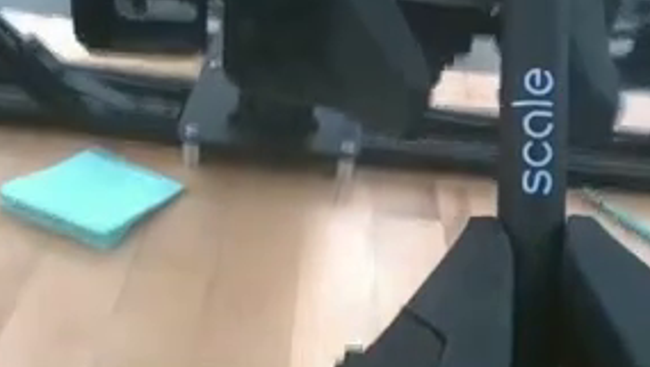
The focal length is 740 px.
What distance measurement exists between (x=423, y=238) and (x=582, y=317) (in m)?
0.41

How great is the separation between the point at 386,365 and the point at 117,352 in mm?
347

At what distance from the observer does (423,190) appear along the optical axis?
53.4cm

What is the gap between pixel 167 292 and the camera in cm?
42.4

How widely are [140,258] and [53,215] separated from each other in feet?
0.19

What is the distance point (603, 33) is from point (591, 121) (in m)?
0.02

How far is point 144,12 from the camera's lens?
0.654 feet

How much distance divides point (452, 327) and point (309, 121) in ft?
1.56

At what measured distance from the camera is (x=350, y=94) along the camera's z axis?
162mm

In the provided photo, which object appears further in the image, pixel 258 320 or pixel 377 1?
pixel 258 320

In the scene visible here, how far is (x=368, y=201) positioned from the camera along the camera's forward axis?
0.52m

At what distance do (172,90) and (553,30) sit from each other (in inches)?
19.55

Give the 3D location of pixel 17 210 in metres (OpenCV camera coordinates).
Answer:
(-0.176, 0.015, 0.467)

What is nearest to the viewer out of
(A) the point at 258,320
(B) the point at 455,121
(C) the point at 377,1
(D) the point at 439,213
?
(C) the point at 377,1

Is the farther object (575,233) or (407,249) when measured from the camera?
(407,249)

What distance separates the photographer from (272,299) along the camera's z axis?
427mm

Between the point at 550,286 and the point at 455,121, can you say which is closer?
the point at 550,286

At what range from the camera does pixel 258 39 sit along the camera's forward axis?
0.607 feet

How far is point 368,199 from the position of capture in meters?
0.52

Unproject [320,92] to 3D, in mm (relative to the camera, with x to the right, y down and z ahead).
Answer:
(0, -21, 175)

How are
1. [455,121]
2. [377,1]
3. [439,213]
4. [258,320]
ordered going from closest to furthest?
1. [377,1]
2. [258,320]
3. [439,213]
4. [455,121]

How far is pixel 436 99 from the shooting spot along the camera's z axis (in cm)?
62.9

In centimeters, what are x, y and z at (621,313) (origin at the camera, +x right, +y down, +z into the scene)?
(3.0, 1.3, 7.0)
